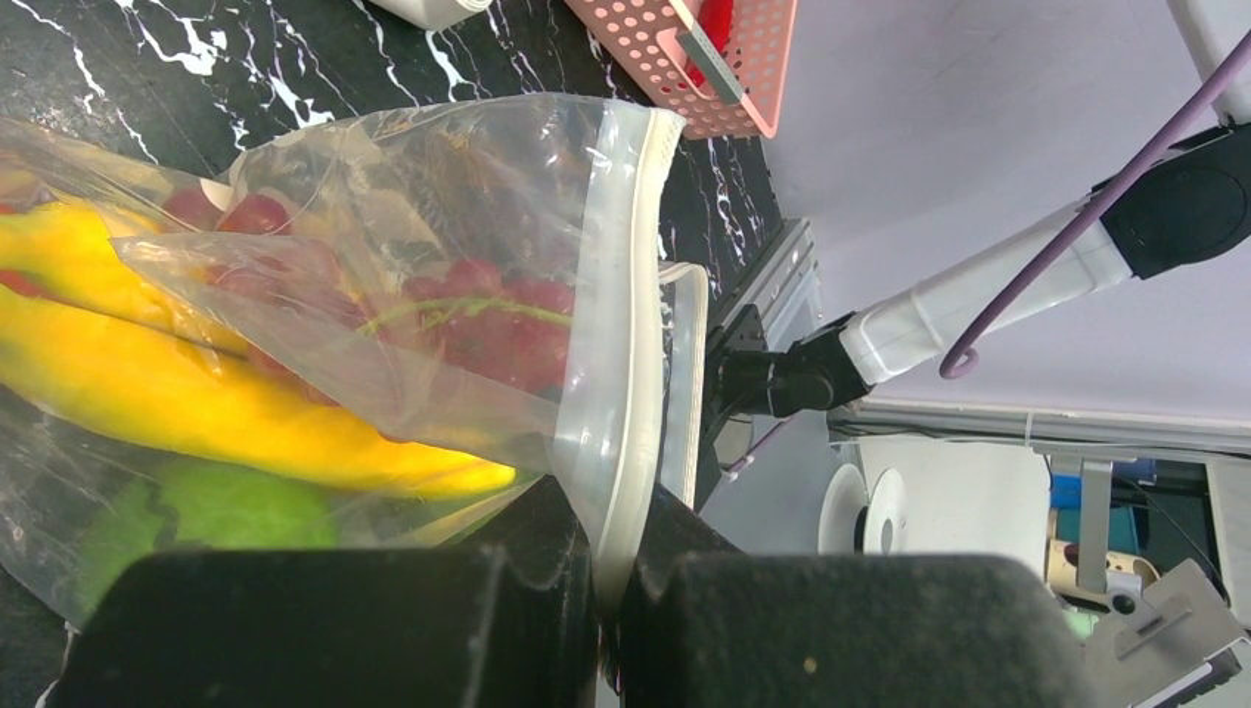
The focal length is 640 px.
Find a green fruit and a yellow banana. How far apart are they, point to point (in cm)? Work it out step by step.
Green fruit: pixel (214, 505), depth: about 21.4 cm
Yellow banana: pixel (123, 379), depth: about 19.8 cm
Gap in the image plane: about 4.7 cm
Depth gap = 21.4 - 19.8 = 1.6 cm
Distance = sqrt(gap in the image plane^2 + depth gap^2) = sqrt(4.7^2 + 1.6^2) = 5.0 cm
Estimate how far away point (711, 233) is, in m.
0.627
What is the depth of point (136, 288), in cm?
20.0
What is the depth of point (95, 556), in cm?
22.4
